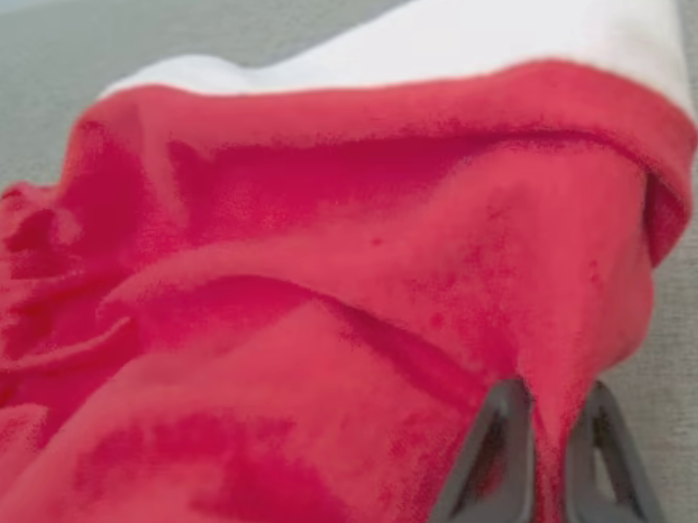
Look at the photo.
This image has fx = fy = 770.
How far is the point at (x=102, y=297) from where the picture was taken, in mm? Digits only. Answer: 154
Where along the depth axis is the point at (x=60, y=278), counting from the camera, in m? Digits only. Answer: 0.156
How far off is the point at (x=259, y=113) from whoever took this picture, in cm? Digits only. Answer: 12.5
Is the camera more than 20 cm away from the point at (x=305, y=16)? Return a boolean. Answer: True
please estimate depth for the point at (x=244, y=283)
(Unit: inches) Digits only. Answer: 5.1
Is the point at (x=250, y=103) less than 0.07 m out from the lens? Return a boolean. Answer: False
